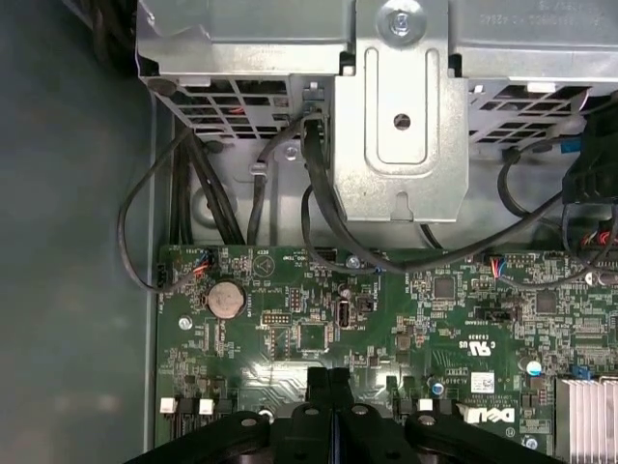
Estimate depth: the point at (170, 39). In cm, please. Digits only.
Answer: 14.0
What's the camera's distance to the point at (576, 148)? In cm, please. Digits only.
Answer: 20.2
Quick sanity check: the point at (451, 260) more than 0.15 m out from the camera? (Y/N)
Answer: Y
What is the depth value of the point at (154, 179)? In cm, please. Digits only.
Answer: 21.2
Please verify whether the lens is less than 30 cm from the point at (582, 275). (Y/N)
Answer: Y
